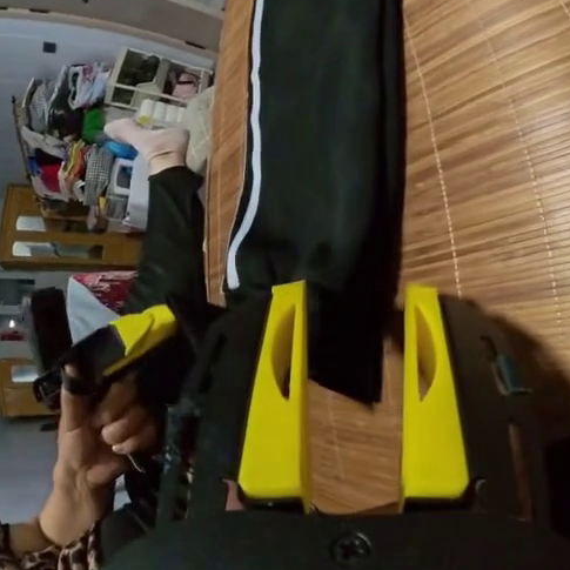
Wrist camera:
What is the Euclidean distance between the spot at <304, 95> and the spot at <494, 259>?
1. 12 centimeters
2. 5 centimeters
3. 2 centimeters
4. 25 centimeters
4.
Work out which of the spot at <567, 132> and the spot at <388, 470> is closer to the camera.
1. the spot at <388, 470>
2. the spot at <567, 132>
2.
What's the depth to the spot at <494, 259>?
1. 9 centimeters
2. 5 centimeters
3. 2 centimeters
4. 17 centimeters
4.
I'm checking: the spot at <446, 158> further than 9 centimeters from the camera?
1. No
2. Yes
2.
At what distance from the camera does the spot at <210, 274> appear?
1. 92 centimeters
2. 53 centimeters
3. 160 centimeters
2.
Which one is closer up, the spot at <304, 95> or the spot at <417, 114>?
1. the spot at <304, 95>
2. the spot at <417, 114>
2.
